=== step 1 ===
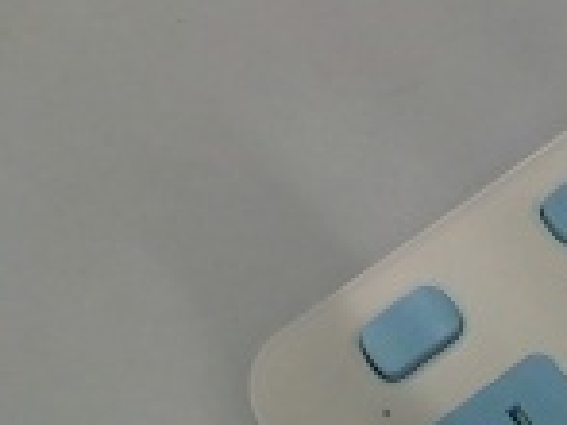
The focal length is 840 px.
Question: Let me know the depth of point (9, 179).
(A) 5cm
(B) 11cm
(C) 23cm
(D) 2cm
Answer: C

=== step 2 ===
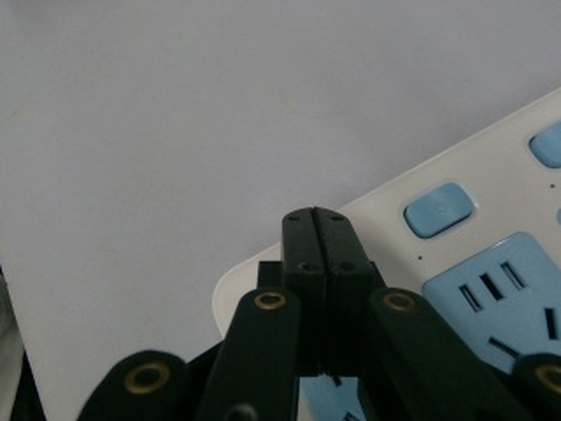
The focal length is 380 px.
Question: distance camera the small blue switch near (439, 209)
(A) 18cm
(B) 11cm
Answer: B

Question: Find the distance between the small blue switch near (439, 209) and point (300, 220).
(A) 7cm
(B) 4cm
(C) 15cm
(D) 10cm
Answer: B

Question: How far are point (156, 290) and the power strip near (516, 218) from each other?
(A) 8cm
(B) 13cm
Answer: B

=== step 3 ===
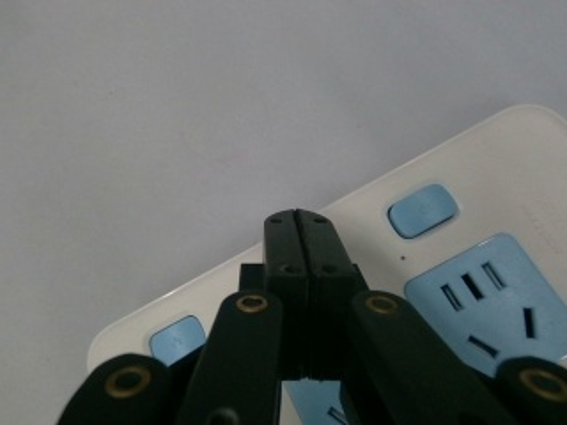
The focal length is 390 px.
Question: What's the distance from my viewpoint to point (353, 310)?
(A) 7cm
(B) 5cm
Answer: A

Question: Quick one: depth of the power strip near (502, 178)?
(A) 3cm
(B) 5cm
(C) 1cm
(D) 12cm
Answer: D

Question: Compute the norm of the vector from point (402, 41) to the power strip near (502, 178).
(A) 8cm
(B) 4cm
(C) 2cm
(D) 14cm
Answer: A

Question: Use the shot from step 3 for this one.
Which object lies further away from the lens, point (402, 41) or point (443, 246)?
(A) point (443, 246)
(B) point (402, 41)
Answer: B

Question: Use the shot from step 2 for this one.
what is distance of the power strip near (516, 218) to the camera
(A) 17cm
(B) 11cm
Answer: B

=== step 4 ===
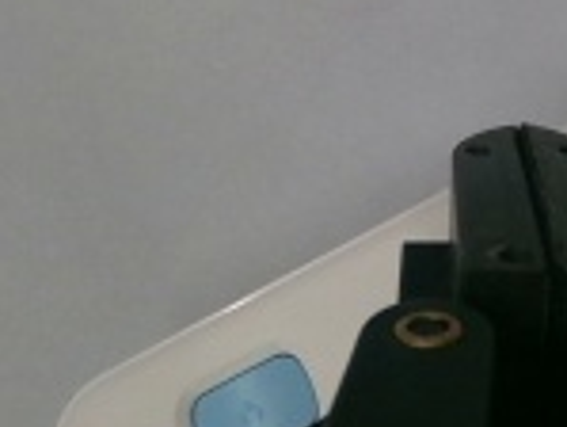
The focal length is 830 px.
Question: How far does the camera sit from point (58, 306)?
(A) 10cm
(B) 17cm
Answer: B

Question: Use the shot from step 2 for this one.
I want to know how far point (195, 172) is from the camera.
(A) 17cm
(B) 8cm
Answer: A

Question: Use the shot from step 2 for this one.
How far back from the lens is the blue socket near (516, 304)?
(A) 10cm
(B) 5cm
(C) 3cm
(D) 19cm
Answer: A

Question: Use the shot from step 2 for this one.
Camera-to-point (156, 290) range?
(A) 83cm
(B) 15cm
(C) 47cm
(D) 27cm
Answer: B

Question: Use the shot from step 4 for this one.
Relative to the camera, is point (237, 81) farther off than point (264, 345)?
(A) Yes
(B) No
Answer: A

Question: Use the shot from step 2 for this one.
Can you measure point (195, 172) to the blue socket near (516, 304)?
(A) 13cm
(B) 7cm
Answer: A

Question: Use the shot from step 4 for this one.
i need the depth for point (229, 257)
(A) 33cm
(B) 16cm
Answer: B

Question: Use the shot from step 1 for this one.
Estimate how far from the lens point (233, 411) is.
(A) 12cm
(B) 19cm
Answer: B

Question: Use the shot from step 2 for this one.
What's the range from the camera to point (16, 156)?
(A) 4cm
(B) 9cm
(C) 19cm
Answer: C

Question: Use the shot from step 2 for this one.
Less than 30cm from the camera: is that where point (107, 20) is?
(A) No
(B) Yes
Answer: B

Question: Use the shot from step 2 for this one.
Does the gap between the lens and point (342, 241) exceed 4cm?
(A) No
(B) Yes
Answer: B

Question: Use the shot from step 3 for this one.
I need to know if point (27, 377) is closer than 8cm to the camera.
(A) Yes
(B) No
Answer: B

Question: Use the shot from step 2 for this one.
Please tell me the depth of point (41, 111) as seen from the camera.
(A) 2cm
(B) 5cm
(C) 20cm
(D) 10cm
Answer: C

